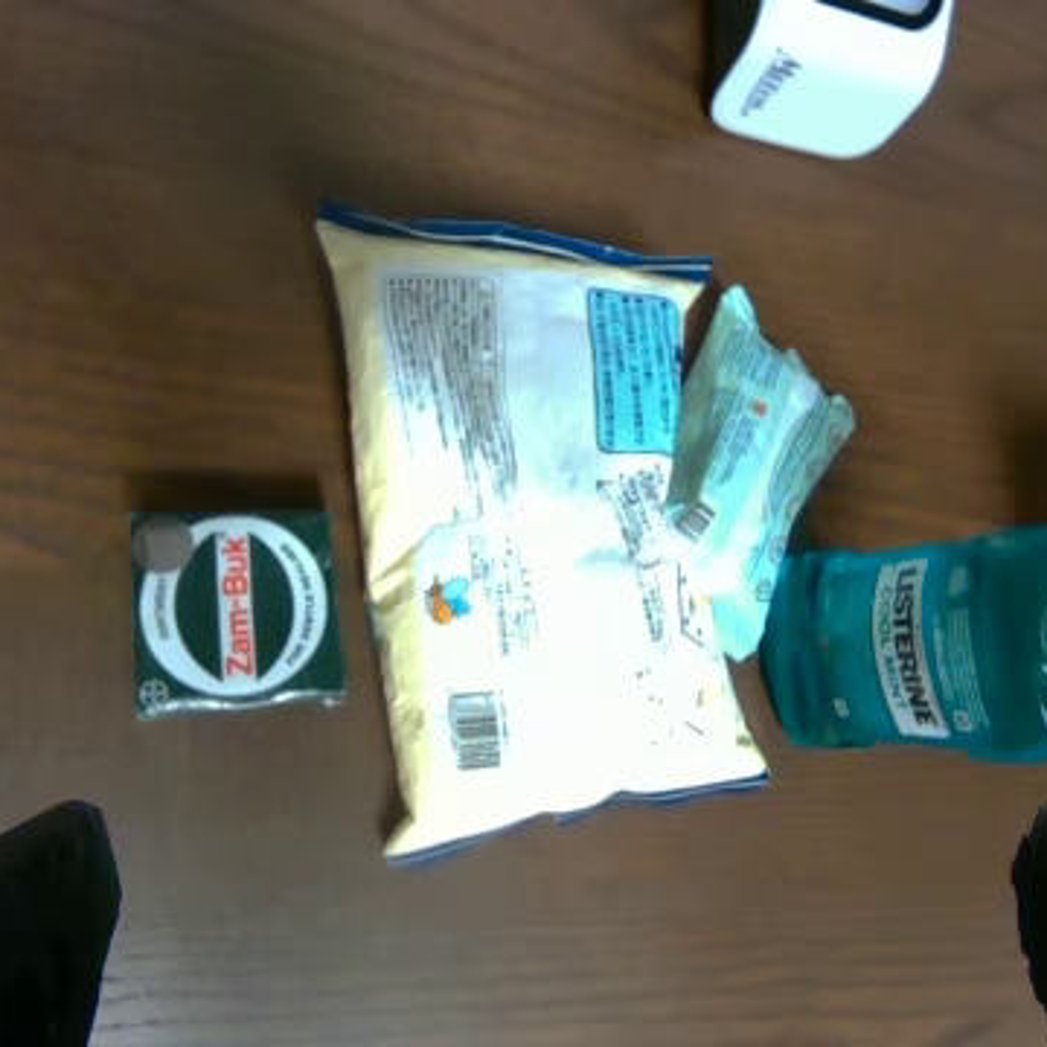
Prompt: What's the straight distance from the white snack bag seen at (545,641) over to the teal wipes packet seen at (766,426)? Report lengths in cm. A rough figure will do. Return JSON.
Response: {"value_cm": 12}

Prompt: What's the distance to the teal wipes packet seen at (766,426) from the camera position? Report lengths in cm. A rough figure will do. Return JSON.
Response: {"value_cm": 36}

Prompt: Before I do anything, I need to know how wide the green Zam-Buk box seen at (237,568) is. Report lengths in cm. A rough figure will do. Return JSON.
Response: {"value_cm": 6}

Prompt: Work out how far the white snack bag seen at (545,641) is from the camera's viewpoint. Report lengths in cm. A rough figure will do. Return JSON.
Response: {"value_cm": 31}

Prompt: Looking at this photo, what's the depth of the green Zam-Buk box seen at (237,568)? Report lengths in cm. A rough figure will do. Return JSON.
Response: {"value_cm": 29}

